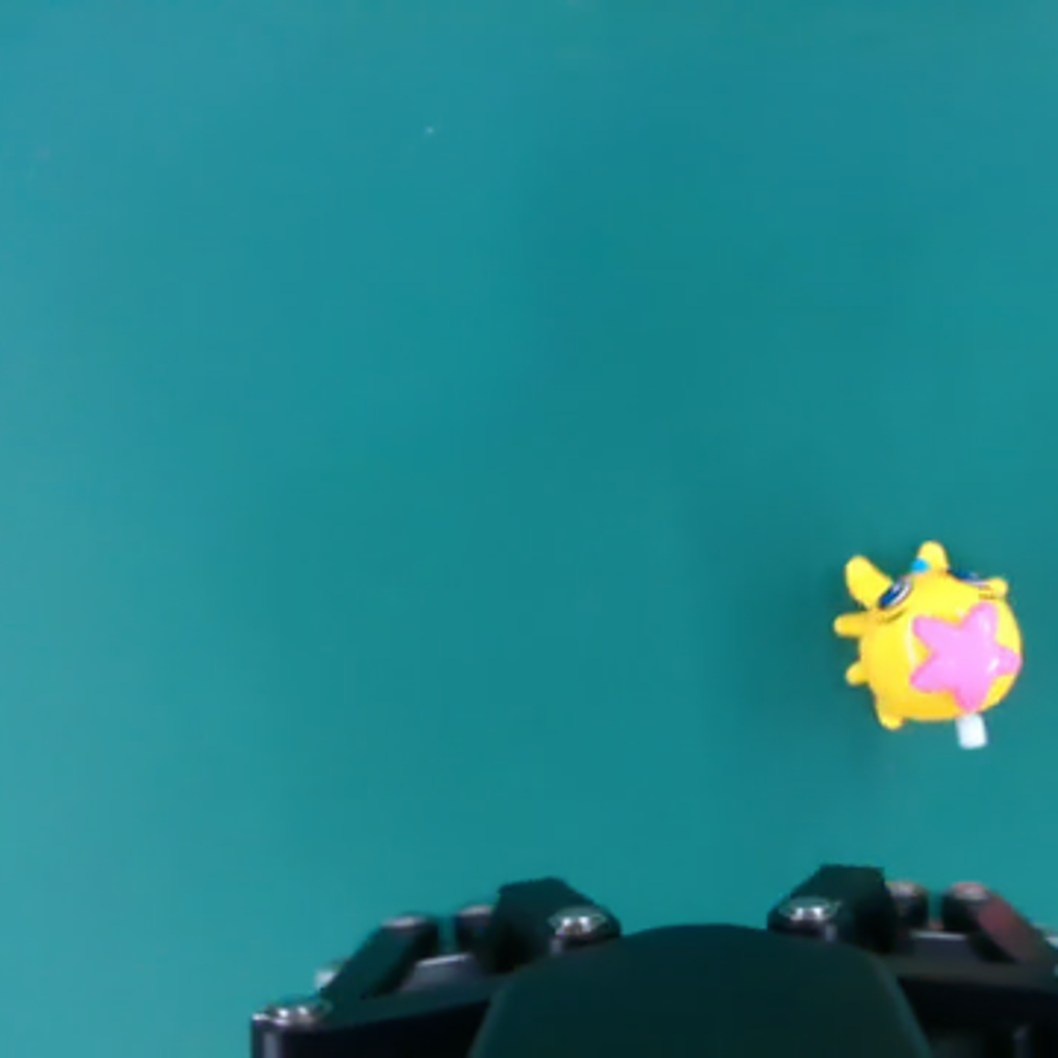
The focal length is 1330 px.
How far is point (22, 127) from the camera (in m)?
0.424
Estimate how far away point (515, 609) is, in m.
0.432
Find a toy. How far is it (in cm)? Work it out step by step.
Position in the image: (936, 630)
Edges: (840, 617), (1022, 664)
Size in pixels = √((1022 - 840)² + (664 - 617)²) = 188 px
Real size ≈ 5.8 cm
Distance = focal length × real size / size in pixels = 1330 × 5.8 / 188 = 41.0 cm
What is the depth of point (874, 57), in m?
0.423
